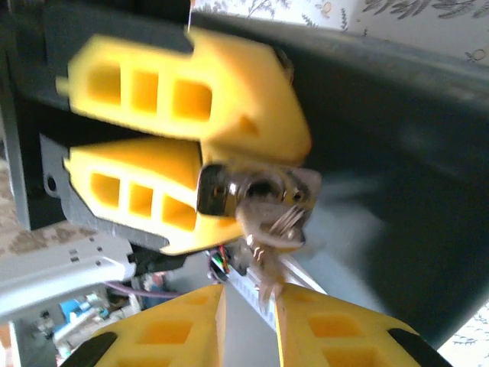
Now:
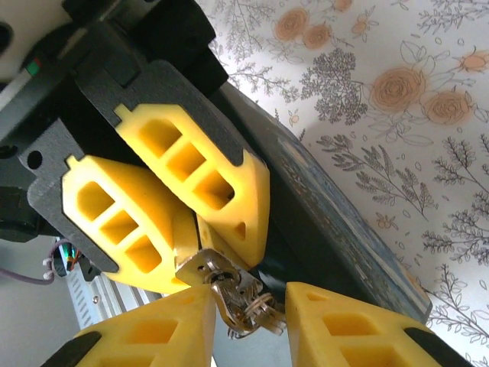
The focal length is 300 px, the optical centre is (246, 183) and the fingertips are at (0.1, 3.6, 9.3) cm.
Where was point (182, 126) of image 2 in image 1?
[112, 54]
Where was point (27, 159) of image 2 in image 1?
[49, 186]
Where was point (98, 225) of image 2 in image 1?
[126, 210]
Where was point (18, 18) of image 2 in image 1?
out of view
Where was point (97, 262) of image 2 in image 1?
[148, 244]
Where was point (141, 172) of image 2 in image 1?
[141, 139]
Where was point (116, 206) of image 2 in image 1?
[124, 182]
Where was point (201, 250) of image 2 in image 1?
[201, 174]
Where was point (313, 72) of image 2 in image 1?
out of view
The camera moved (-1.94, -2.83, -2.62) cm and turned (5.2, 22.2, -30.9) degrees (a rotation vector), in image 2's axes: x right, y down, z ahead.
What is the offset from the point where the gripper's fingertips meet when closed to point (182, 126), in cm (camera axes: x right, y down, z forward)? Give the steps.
In image 1: (112, 54)
Lens distortion: small
Without the rotation = (112, 54) rotated by (-5.2, -22.2, 30.9) degrees = (61, -33)
Disparity in y = -33 − 126 = -159 px
Pixels from centre = -33 − 183 = -216 px
Depth = (focal length × move down − pixels from centre × move ahead) ÷ disparity = (300 × (-2.83) − (-216) × (-2.62)) ÷ (-159) = (-849 − 565.92) ÷ (-159) = -1414.92 ÷ (-159) = 8.9 cm
Right of the camera = (x − centre x) × depth ÷ focal length = (182 − 246) × 8.9 ÷ 300 = -1.9 cm
Down from the camera = (y − centre y) × depth ÷ focal length = (126 − 183) × 8.9 ÷ 300 = -1.7 cm
Offset = (right, down, depth) − fingertips = (-1.9, -1.7, 8.9) − (0.1, 3.6, 9.3) = (-2.0, -5.3, -0.4) cm
Between the fingers? no
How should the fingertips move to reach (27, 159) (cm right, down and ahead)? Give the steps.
In image 1: (49, 186)
Lens distortion: small
Without the rotation = (49, 186) rotated by (-5.2, -22.2, 30.9) degrees = (-141, 34)
Disparity in x = -141 − 27 = -168 px
Pixels from centre = -141 − 246 = -387 px
Depth = (focal length × move right − pixels from centre × move ahead) ÷ disparity = (300 × (-1.94) − (-387) × (-2.62)) ÷ (-168) = (-582 − 1013.94) ÷ (-168) = -1595.94 ÷ (-168) = 9.5 cm
Right of the camera = (x − centre x) × depth ÷ focal length = (27 − 246) × 9.5 ÷ 300 = -6.9 cm
Down from the camera = (y − centre y) × depth ÷ focal length = (159 − 183) × 9.5 ÷ 300 = -0.8 cm
Offset = (right, down, depth) − fingertips = (-6.9, -0.8, 9.5) − (0.1, 3.6, 9.3) = (-7.0, -4.4, 0.2) cm
Between the fingers? no
